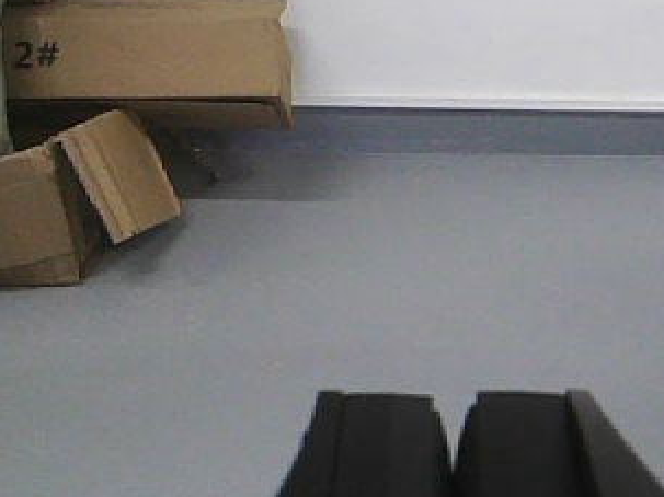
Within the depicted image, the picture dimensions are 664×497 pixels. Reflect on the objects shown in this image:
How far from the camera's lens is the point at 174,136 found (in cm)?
221.7

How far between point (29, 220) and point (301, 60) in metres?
0.695

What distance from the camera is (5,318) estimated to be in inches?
71.54

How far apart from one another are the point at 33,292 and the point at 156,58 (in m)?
0.454

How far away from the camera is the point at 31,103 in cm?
199.5

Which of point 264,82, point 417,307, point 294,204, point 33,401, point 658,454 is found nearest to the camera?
point 658,454

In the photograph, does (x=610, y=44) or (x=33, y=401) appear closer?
(x=33, y=401)

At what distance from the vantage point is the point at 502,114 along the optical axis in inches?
89.05

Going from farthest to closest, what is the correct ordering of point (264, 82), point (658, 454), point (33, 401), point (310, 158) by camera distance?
1. point (310, 158)
2. point (264, 82)
3. point (33, 401)
4. point (658, 454)

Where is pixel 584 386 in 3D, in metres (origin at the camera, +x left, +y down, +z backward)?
(-0.356, 0.197, -1.526)

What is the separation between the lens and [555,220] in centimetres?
204.8

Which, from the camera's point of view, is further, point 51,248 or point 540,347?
point 51,248

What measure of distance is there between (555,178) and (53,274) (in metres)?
0.984

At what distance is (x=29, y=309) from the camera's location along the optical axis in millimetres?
1841

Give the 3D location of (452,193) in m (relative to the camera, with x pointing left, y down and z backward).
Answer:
(-0.239, -0.108, -2.150)

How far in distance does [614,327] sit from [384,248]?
17.87 inches

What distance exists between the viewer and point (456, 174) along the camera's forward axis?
2.228 m

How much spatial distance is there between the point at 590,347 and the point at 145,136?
0.893 metres

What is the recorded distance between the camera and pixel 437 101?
226.5 centimetres

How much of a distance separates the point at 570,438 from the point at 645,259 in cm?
187.6

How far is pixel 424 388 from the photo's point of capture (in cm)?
154.7

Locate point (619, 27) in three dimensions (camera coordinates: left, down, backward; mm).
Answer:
(-581, -450, -2145)

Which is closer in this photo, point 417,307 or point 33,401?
point 33,401
